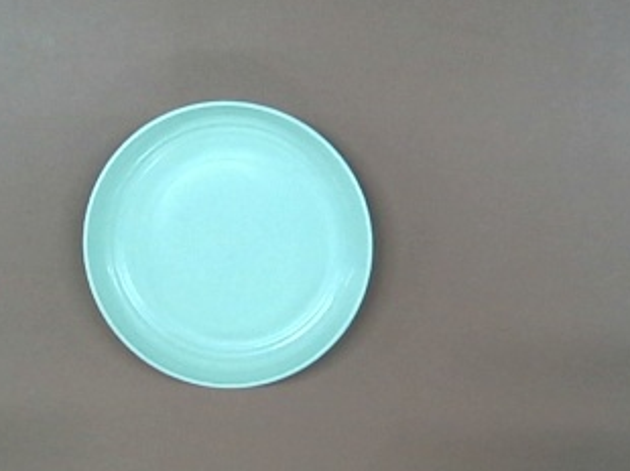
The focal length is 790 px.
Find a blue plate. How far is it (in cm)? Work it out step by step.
Location: (226, 218)
Edge pixels: (84, 244), (370, 244)
Size in the image = 370 - 84 = 286 px
True size: about 19.8 cm
Depth = focal length * true size / size in the image = 790 * 19.8 / 286 = 54.7 cm
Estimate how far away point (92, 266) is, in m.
0.55
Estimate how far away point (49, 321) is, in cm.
57.7
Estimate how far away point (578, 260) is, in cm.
56.2
